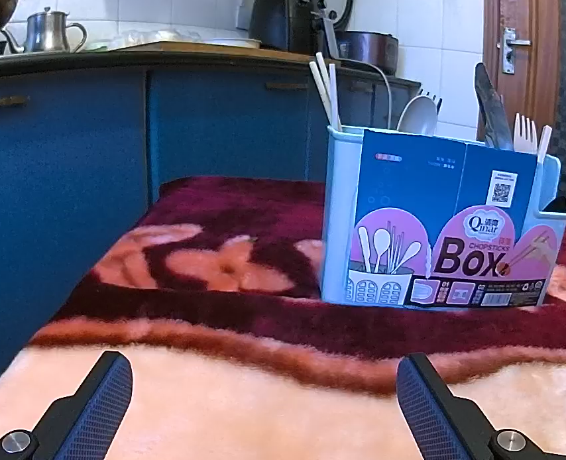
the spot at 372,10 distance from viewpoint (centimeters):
153.5
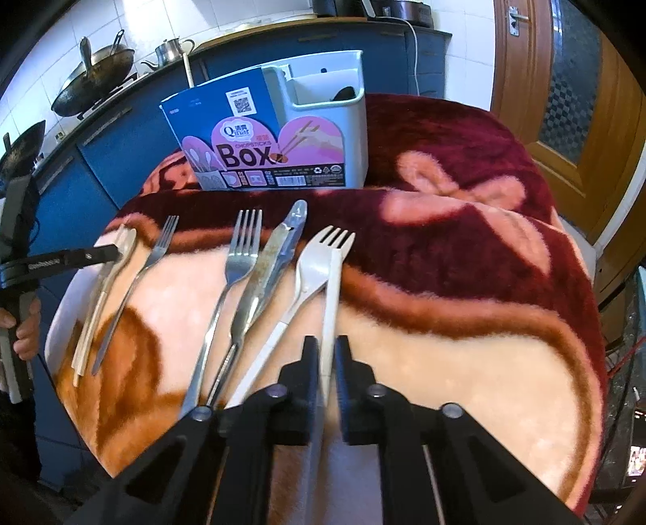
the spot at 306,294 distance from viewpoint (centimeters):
14.3
